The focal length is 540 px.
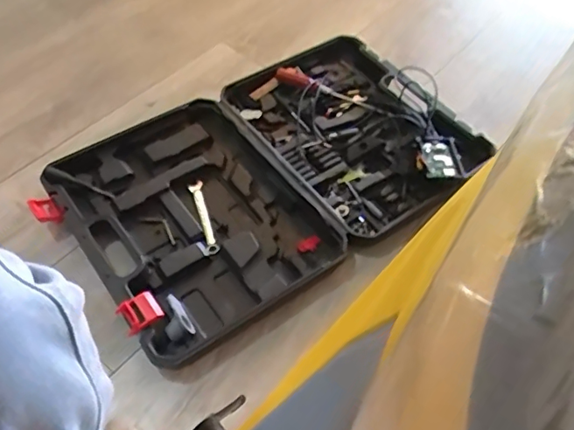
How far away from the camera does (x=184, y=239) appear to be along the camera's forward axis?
0.819m

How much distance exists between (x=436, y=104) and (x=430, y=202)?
0.753ft

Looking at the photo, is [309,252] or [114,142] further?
[114,142]

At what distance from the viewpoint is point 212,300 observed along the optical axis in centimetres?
77.5

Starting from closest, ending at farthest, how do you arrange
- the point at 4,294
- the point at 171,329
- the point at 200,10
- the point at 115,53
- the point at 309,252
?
the point at 4,294 < the point at 171,329 < the point at 309,252 < the point at 115,53 < the point at 200,10

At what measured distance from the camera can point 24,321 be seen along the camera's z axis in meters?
0.223

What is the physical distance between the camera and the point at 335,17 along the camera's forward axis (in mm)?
1077

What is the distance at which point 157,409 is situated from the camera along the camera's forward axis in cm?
70.5

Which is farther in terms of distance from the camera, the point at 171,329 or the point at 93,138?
the point at 93,138

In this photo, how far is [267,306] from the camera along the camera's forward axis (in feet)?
2.521

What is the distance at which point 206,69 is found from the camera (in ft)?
3.435

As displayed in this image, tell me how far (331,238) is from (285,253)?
0.074 m

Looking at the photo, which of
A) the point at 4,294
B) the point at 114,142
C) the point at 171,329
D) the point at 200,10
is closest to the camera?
the point at 4,294

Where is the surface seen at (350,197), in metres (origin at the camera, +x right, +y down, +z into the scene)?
(0.103, -0.029, 0.870)

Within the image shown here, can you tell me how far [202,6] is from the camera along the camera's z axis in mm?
1215

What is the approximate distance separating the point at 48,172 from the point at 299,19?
0.583 meters

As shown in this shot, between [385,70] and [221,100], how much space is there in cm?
30.9

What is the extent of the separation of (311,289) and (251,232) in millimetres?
130

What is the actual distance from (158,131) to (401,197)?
0.431 m

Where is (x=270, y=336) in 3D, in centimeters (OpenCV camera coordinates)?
(-2.3, 17.5, 77.0)

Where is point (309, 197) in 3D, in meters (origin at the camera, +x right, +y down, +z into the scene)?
(0.035, -0.027, 0.836)

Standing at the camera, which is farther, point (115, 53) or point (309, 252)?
point (115, 53)

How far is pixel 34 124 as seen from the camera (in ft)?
3.039
